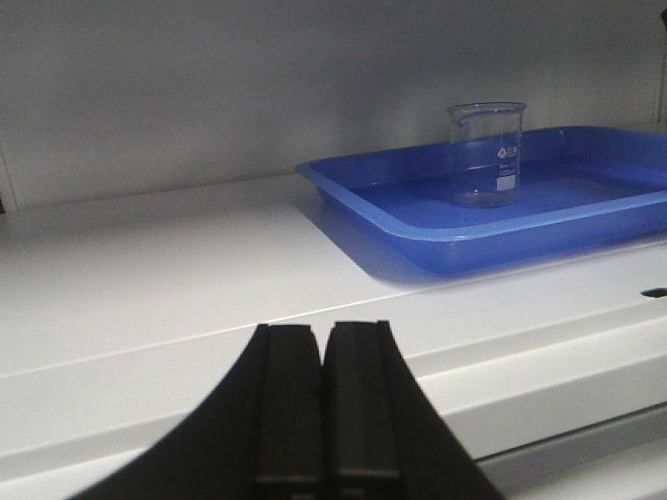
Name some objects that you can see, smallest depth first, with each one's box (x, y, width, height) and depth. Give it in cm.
1. clear glass beaker: [448, 102, 78, 105]; 38.0 cm
2. blue plastic tray: [297, 127, 370, 147]; 43.2 cm

